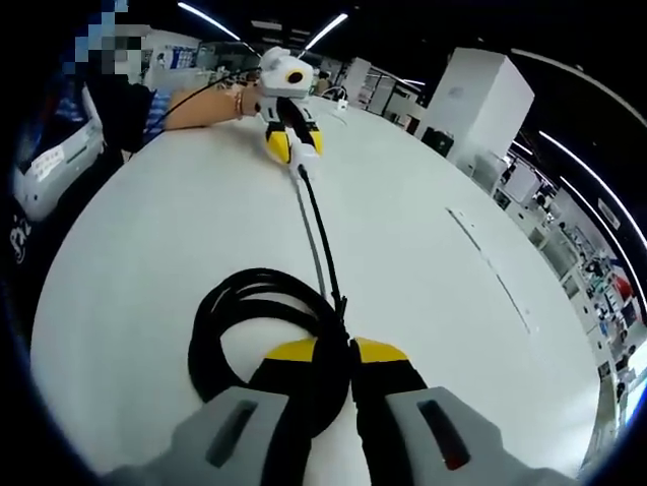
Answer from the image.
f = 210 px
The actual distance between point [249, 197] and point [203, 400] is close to 19.1 cm.
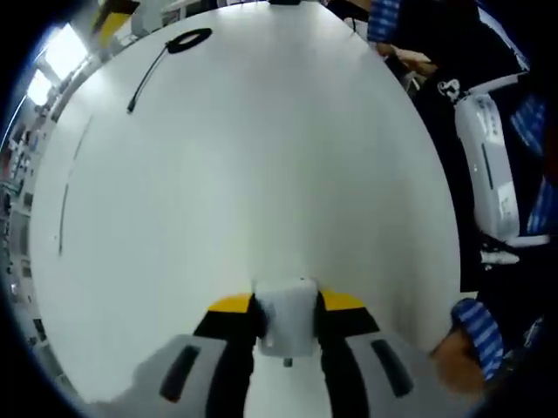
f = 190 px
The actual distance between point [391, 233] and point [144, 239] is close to 21.7 cm.
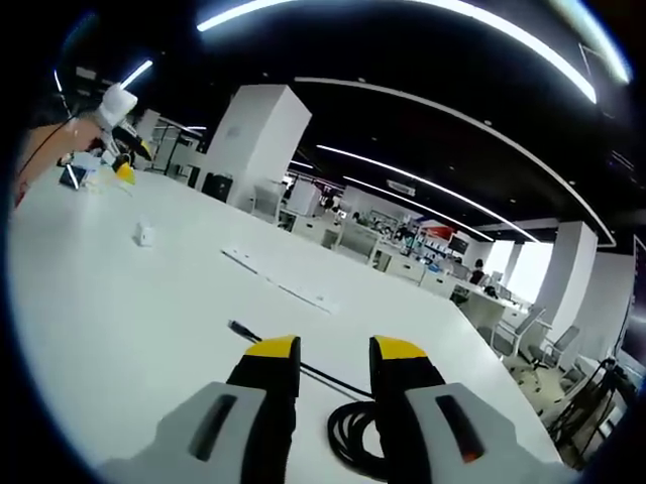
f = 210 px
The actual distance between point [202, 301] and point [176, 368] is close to 13.1 cm.
